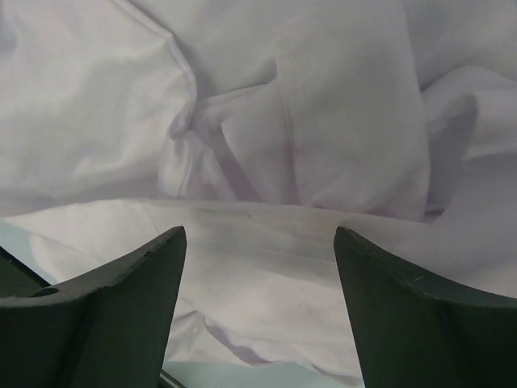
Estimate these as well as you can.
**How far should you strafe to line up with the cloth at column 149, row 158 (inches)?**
2.9 left

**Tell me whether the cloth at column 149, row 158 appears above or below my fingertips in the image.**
above

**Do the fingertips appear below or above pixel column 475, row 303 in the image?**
above

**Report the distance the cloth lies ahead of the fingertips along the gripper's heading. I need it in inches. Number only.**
2.8

